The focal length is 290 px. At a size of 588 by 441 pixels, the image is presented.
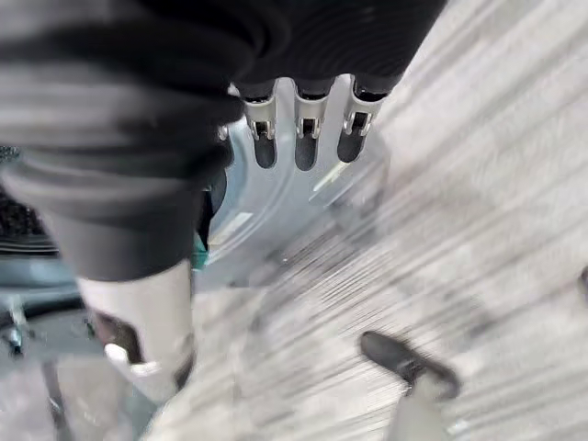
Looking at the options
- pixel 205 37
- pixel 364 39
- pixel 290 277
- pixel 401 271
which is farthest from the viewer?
pixel 290 277

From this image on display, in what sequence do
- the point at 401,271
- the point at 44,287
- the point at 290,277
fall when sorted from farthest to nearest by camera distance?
1. the point at 290,277
2. the point at 401,271
3. the point at 44,287

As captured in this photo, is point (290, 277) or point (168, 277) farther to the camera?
point (290, 277)

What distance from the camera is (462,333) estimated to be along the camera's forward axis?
0.50m

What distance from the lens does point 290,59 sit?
73mm

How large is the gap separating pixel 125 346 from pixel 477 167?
22.49 inches

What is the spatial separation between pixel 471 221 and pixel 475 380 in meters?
0.27

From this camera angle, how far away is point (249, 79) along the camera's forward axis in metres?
0.08

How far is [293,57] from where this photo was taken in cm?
7.3

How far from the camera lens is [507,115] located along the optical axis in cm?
47.1

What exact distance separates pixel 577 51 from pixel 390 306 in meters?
0.49

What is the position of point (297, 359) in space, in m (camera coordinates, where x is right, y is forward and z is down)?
(0.038, 0.666, 0.289)

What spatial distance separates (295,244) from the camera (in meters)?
0.67

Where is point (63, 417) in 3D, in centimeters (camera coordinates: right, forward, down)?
(-29.2, 39.1, 24.9)

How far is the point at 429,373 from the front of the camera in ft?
1.70

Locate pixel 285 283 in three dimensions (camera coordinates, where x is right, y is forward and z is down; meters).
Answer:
(0.012, 0.685, 0.119)

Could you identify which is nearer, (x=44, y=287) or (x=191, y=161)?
(x=191, y=161)

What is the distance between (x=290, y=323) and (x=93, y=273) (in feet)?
2.10

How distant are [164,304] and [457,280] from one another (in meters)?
0.55

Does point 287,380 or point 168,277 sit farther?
point 287,380

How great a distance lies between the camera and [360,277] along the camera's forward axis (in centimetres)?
59.2

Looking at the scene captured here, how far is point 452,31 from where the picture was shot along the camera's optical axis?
508 millimetres

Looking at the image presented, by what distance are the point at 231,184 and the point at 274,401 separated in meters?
0.57
